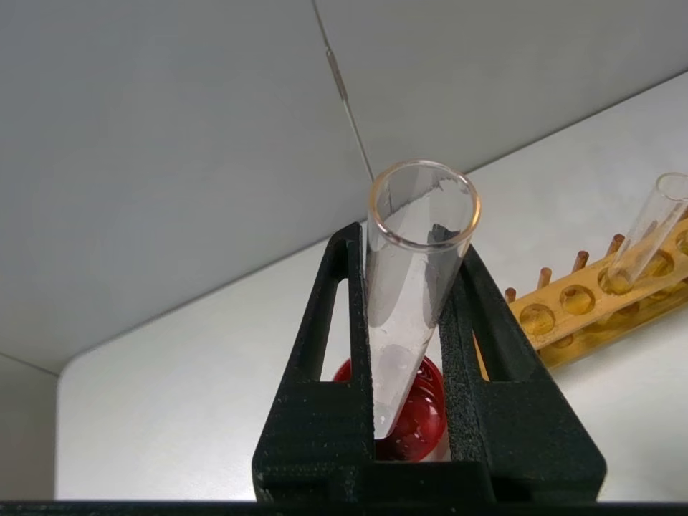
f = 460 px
Find the real distance, not the image one, between point (x=468, y=155) and point (x=596, y=82). No need to be exact.
6 inches
Depth of point (x=468, y=155) from the viewer? No need to be exact.
19 inches
Tell me how far into the scene point (x=598, y=190) sits, measured from the camera. No need to be exact.
17 inches
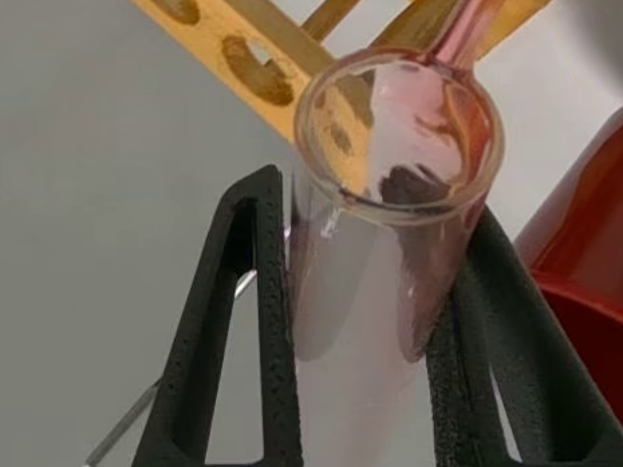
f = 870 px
Find the real distance, not the image one, between point (x=7, y=38) and point (x=606, y=27). No need to be exact.
11 inches
Depth of point (x=7, y=38) from the viewer? No need to be exact.
16 inches
Tell me how far into the scene point (x=148, y=212) sits, measured from the camera. No need to be exact.
16 inches
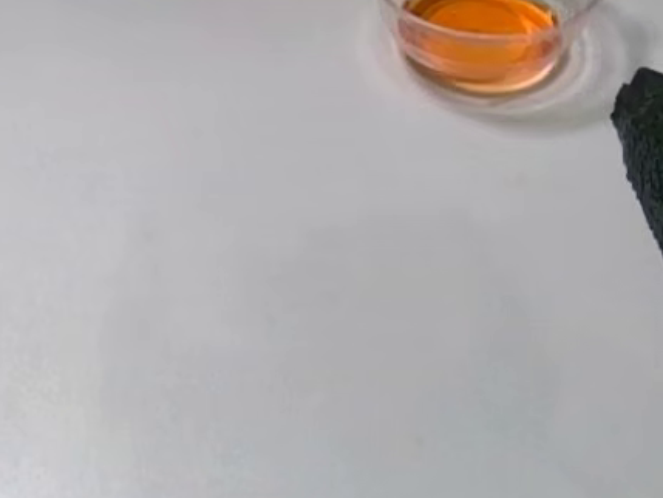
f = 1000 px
Find the real distance, not the image one, between point (x=96, y=231) and point (x=462, y=433). No need to be exact.
6 inches
Depth of point (x=461, y=71) from the viewer? No need to be exact.
15 inches
Tell me how far into the scene point (x=462, y=433) sits, measured from the camera. No need to be exact.
12 inches
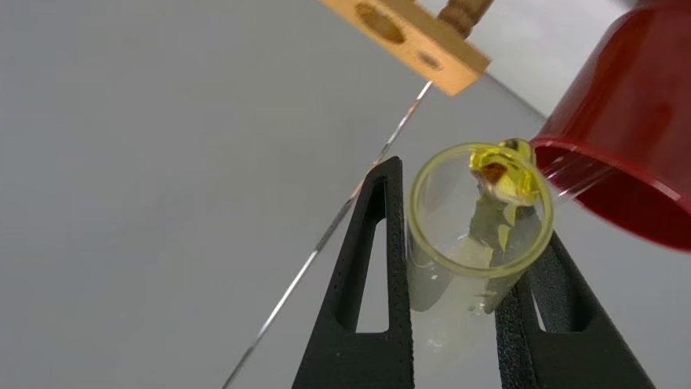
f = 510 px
Find the real distance, not the image one, between point (x=15, y=339) and point (x=636, y=379). No need to be exact.
18 inches
Depth of point (x=565, y=41) from the viewer? No need to be exact.
11 inches
Tell me how far into the scene point (x=37, y=339) sits, measured from the camera. No need to be exact.
16 inches
